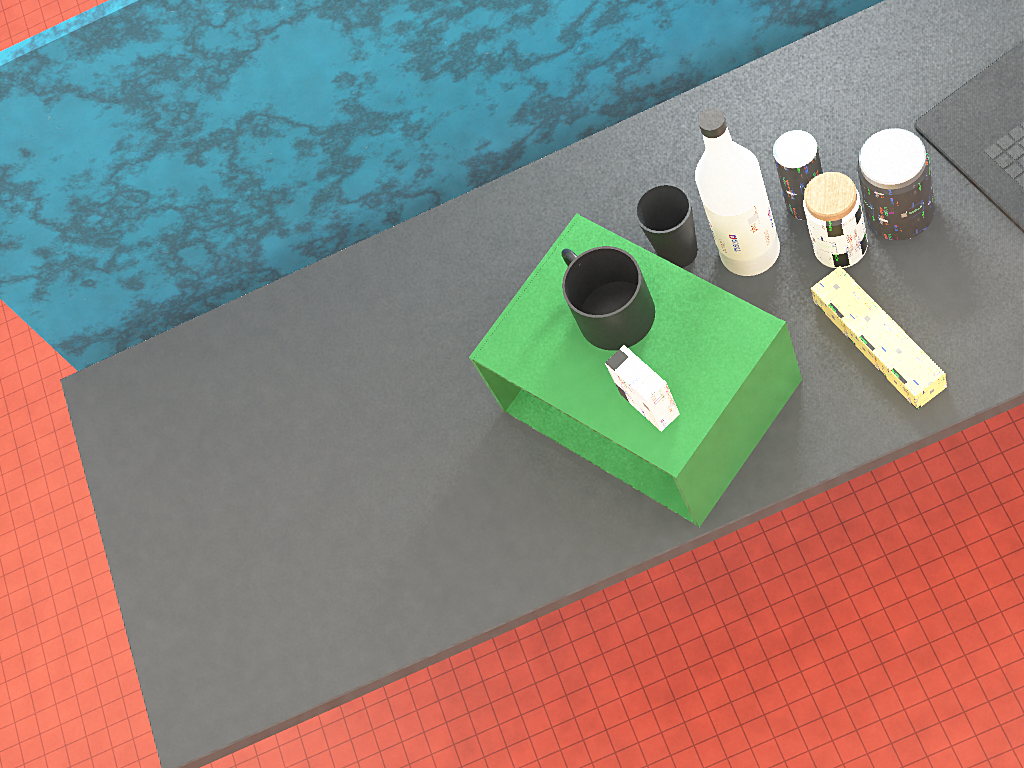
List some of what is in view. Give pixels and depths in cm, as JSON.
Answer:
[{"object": "bottle", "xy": [735, 200], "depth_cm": 216.6}]

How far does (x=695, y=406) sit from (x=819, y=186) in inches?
12.70

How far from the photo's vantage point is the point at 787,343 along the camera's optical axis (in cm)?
214.9

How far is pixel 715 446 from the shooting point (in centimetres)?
211.8

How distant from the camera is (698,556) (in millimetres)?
3176

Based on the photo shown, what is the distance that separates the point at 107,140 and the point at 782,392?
0.880m

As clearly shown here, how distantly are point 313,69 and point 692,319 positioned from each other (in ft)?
1.891

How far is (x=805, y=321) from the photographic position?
228.0 cm

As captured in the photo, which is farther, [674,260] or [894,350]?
[674,260]

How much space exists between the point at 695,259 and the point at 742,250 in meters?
0.100

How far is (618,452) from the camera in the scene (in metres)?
2.262

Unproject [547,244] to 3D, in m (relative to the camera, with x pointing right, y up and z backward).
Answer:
(0.046, 0.182, -2.423)

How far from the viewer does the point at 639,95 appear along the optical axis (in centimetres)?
257.4

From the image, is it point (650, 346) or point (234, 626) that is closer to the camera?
point (650, 346)

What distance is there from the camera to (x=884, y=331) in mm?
2204

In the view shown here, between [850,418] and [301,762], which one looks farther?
[301,762]

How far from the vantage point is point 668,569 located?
10.433 feet

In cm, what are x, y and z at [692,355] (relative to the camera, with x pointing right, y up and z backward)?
(20.7, 3.3, -212.5)
